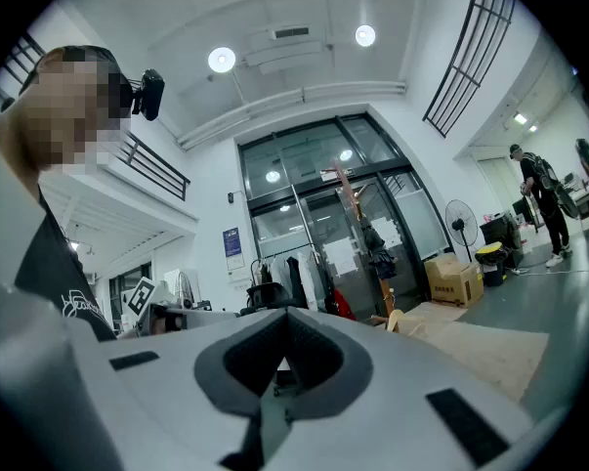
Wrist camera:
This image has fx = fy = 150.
Question: How far are the spot at (297, 109) and the umbrella seen at (375, 251) from each other?
(A) 3.70 meters (B) 7.75 meters (C) 1.77 meters (D) 16.21 meters
Answer: (A) 3.70 meters

Question: What's the camera depth reading for the spot at (271, 279)?
(A) 0.39 meters (B) 0.82 meters (C) 1.75 meters
Answer: (C) 1.75 meters

Question: How far into the scene is the spot at (374, 126), counting from the camera?
(A) 12.99 meters (B) 27.35 meters (C) 6.17 meters (D) 2.93 meters
Answer: (D) 2.93 meters

Question: Give me the depth of the umbrella seen at (375, 251).
(A) 0.56 meters (B) 0.37 meters
Answer: (A) 0.56 meters

Question: what is distance of the spot at (348, 310) to the camera
(A) 0.91 meters (B) 2.95 meters (C) 1.64 meters
Answer: (C) 1.64 meters

Question: I'm wondering how far the spot at (348, 310) is from the spot at (374, 126).
(A) 41.53 meters (B) 4.04 meters (C) 8.78 meters (D) 19.10 meters
Answer: (B) 4.04 meters

